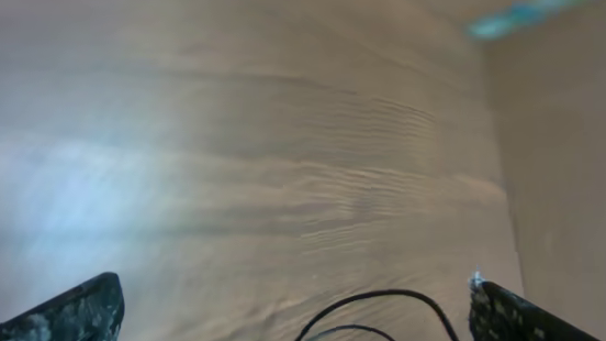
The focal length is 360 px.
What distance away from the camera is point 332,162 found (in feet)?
1.614

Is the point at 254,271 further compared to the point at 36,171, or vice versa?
the point at 254,271

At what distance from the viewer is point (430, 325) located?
560 millimetres

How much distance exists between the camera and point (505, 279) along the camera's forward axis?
755 mm

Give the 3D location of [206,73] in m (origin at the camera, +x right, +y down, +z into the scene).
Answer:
(-0.107, -0.108, 0.395)

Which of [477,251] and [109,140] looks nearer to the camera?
[109,140]

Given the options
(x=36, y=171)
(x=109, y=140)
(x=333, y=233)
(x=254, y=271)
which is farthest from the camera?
(x=333, y=233)

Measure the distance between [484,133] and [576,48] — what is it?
0.816 ft

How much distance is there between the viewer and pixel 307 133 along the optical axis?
0.474 m

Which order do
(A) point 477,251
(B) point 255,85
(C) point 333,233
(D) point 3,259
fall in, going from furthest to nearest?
(A) point 477,251, (C) point 333,233, (B) point 255,85, (D) point 3,259

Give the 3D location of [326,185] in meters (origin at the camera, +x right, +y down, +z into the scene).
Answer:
(0.031, 0.020, 0.477)

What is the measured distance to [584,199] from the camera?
28.90 inches

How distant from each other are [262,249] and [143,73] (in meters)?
0.220

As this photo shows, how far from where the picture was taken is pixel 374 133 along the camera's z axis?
566 millimetres

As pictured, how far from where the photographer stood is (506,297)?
0.082 meters

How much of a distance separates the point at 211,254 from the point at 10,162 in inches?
7.21

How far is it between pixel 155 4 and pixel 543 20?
84.5 centimetres

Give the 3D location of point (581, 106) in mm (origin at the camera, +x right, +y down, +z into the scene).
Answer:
(587, -135, 746)

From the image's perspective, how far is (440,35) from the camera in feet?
2.565

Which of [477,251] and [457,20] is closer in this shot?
[477,251]

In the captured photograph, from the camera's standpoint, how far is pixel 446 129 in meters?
0.715

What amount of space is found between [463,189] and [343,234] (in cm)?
35.9

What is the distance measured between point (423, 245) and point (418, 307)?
9.7cm
